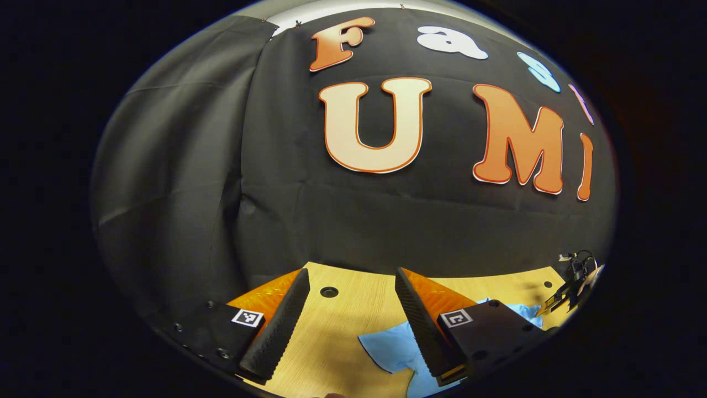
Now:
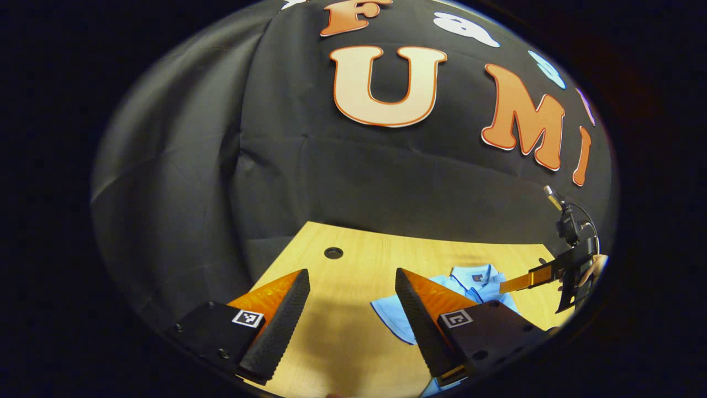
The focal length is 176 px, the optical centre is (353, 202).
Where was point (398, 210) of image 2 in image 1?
[393, 254]
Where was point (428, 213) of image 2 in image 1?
[424, 255]
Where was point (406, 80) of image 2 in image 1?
[392, 120]
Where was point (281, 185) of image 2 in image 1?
[282, 229]
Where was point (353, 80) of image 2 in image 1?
[341, 124]
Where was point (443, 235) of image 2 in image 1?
[441, 275]
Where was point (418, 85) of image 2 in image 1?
[404, 124]
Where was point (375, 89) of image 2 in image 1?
[362, 132]
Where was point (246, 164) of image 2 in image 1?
[248, 208]
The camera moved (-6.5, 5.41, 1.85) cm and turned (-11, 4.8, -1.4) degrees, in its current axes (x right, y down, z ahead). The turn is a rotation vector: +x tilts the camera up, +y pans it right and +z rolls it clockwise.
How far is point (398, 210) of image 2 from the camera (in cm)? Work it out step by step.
Match in image 1: (393, 254)
Lens distortion: too large to triangulate
Estimated depth ≈ 54.7 cm
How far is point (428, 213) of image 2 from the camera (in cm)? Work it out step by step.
Match in image 1: (424, 255)
Lens distortion: too large to triangulate
Estimated depth ≈ 52.2 cm
